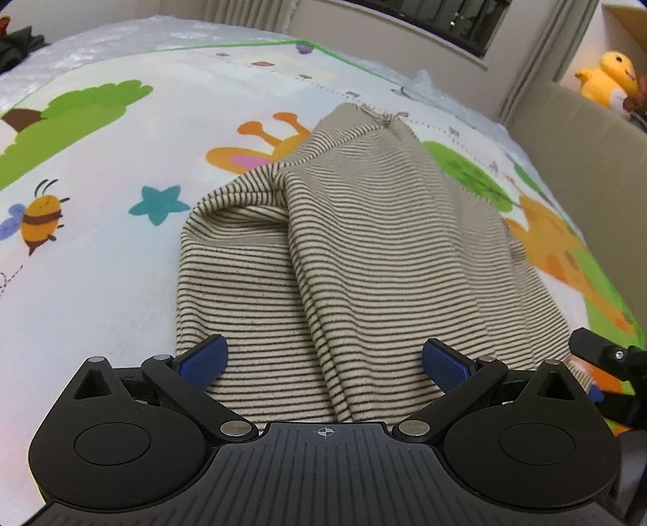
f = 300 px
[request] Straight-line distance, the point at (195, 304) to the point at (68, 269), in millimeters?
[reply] 95 millimeters
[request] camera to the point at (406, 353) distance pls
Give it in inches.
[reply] 5.6 inches
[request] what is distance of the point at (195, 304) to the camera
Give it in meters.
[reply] 0.134 meters
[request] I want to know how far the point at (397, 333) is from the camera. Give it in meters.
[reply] 0.148 meters
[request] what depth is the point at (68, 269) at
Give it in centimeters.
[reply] 13.4 centimeters
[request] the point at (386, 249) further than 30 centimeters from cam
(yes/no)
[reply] No
